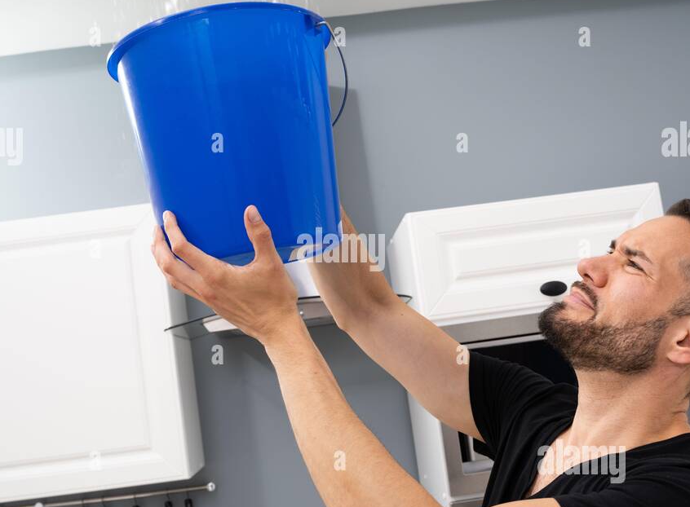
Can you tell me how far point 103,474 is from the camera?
6.61ft

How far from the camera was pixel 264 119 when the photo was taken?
2.85 ft

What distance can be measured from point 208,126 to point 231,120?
26 mm

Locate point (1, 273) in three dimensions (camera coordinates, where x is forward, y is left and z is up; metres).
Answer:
(2.10, 0.93, -0.05)

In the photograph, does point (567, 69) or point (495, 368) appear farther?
point (567, 69)

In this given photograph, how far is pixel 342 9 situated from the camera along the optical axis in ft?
8.36

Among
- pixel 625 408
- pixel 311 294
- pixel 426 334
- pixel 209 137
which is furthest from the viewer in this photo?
pixel 311 294

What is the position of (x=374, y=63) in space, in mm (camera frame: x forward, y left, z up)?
(2611, -99, 628)

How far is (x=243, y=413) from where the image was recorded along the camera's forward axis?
2410 millimetres

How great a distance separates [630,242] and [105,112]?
6.29ft

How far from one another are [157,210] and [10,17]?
5.65 feet

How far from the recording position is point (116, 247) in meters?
2.12

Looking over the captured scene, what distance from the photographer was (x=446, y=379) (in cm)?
126

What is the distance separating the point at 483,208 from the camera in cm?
200

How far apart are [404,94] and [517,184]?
0.48 m

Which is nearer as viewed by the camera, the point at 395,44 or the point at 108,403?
the point at 108,403

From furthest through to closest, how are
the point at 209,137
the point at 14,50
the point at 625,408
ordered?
the point at 14,50 → the point at 625,408 → the point at 209,137

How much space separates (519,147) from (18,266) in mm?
1599

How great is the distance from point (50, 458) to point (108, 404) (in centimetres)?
20

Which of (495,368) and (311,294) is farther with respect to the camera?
(311,294)

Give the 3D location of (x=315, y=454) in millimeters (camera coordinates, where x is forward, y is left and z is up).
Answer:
(751, 29, -197)

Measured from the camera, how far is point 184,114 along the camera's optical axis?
866mm

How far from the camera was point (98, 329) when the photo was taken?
2.08 meters
